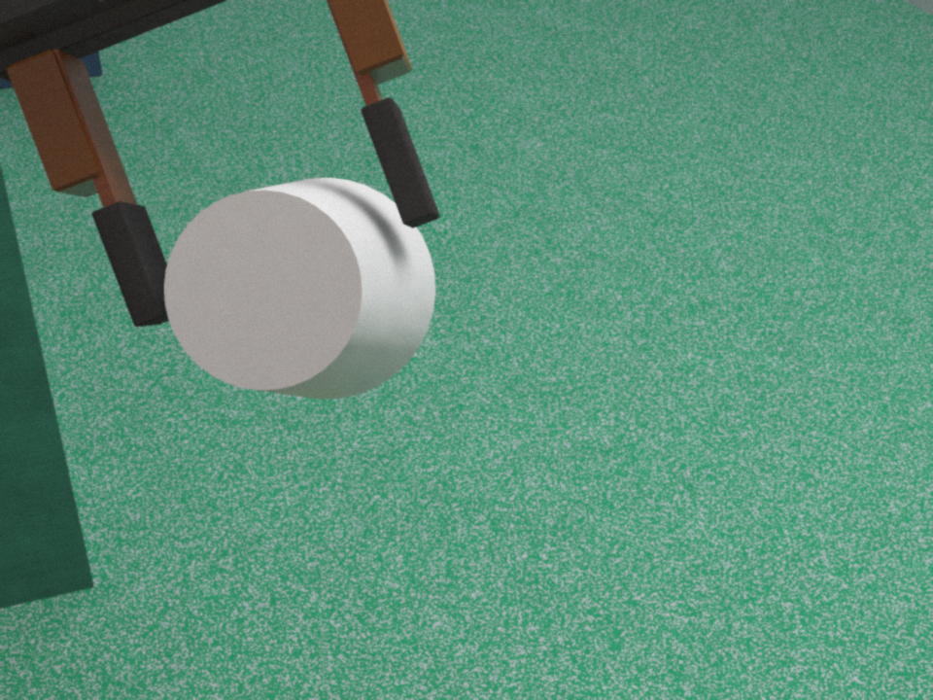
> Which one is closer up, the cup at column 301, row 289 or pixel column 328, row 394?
The cup at column 301, row 289.
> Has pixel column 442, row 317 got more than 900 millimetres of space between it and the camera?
Yes.
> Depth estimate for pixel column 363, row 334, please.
359 millimetres.
